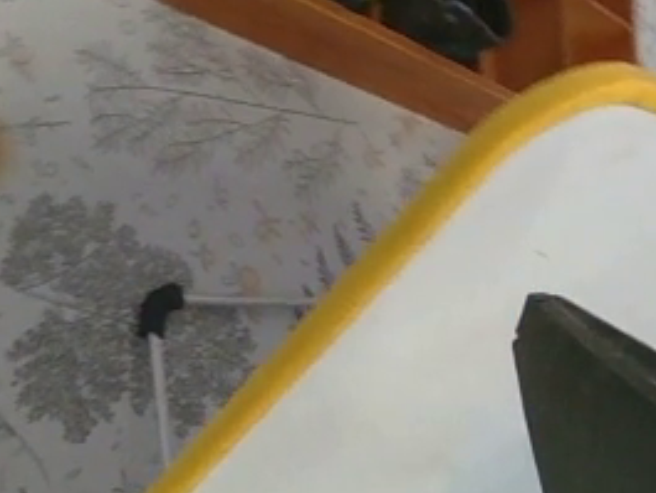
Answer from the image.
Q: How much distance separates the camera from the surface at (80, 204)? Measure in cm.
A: 39.6 cm
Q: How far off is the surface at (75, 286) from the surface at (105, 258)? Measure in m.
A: 0.018 m
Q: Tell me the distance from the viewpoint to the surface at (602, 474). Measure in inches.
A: 4.8 in
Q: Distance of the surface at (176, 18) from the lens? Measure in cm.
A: 44.3 cm
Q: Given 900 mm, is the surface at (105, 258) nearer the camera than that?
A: yes
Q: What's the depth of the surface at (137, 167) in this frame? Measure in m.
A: 0.418 m
